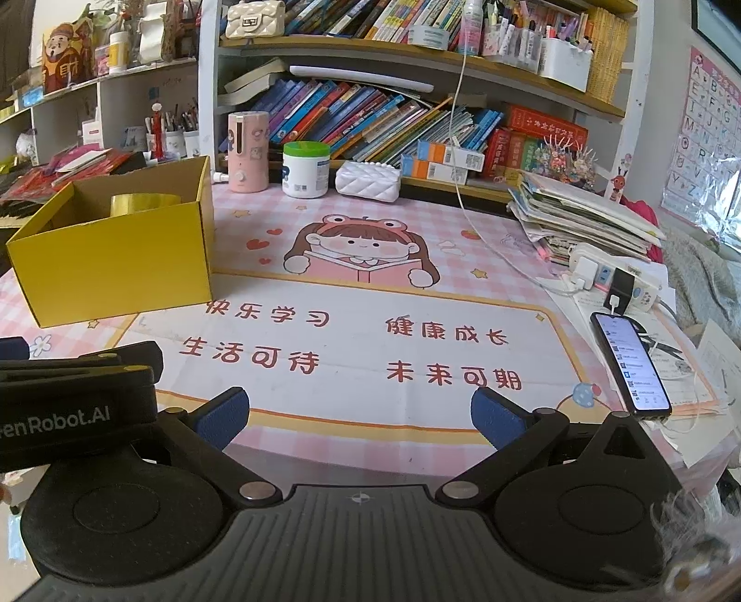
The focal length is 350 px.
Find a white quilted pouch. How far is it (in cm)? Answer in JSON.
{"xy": [369, 182], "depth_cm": 63.4}
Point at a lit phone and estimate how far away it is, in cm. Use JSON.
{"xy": [632, 365], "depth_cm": 31.1}
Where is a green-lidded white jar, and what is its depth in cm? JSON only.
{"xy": [304, 168], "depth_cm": 60.6}
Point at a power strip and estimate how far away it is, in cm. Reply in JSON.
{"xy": [607, 275], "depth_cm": 46.3}
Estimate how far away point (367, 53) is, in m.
0.630
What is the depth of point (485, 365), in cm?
33.2
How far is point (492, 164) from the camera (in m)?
0.720
